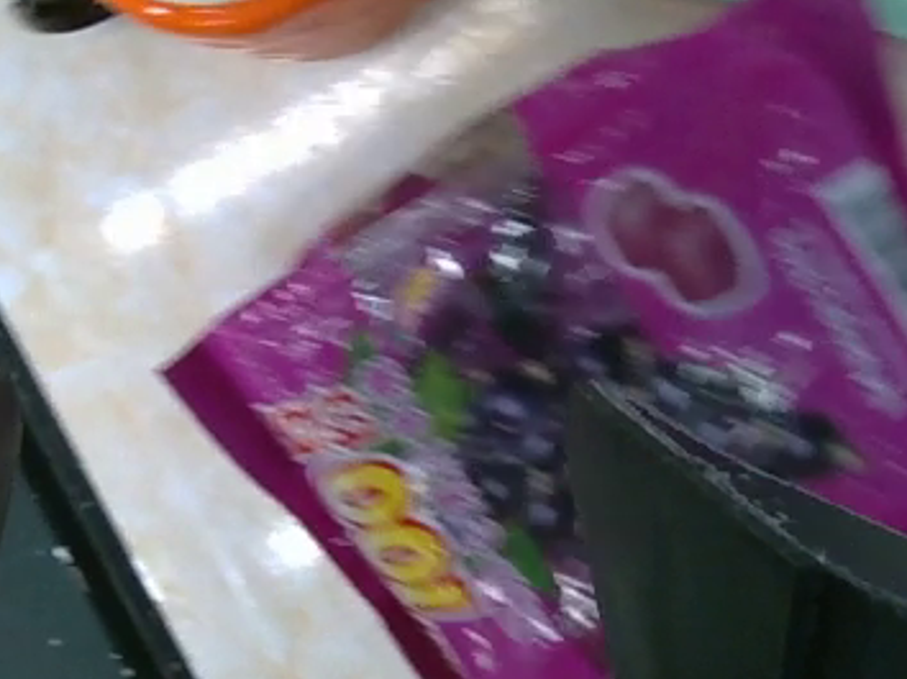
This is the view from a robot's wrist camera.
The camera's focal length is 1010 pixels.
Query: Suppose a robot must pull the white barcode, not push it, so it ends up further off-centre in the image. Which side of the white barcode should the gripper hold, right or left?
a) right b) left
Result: a
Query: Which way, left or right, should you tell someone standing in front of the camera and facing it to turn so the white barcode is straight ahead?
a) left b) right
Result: a
